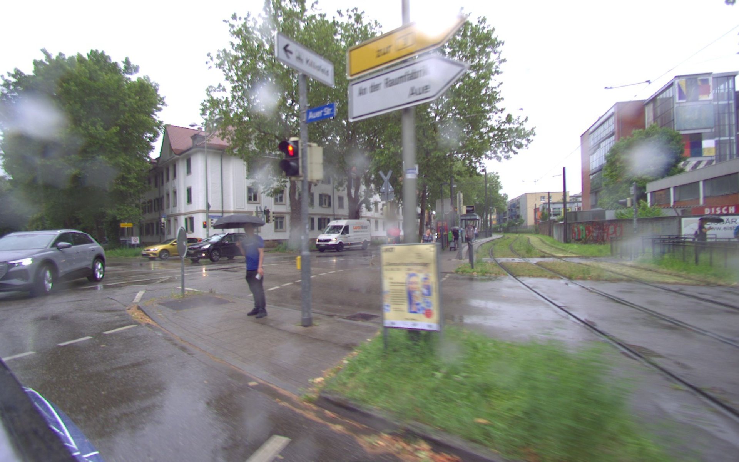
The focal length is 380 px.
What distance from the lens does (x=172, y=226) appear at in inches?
1697

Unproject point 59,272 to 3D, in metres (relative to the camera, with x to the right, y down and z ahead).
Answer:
(-8.04, 1.10, 10.15)

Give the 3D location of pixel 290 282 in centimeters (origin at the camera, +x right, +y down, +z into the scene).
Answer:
(-207, 144, 1079)

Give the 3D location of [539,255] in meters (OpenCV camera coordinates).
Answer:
(9.71, 1.39, 21.29)

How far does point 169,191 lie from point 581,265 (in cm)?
4271

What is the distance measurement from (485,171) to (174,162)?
1321 inches

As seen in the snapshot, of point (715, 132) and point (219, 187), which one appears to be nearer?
point (219, 187)

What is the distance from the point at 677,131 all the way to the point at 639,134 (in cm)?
334

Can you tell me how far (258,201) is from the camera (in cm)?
4141

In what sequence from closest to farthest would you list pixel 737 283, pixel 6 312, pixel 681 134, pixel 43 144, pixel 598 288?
pixel 6 312
pixel 737 283
pixel 598 288
pixel 43 144
pixel 681 134

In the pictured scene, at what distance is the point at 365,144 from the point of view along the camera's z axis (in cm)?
442

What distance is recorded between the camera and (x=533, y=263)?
52.8 feet

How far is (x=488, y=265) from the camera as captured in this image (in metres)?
15.8

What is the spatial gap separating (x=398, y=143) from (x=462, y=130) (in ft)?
2.36

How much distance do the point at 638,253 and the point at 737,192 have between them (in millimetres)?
10145

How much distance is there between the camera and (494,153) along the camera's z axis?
24259mm

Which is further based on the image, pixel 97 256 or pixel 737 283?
pixel 97 256

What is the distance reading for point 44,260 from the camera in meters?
9.56

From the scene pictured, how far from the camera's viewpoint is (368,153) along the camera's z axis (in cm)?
446

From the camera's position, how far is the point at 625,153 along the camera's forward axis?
4412cm

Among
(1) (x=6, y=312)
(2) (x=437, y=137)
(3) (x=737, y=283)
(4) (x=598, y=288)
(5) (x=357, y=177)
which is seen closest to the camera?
(2) (x=437, y=137)

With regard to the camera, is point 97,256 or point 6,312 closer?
point 6,312

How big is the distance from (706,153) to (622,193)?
9518mm
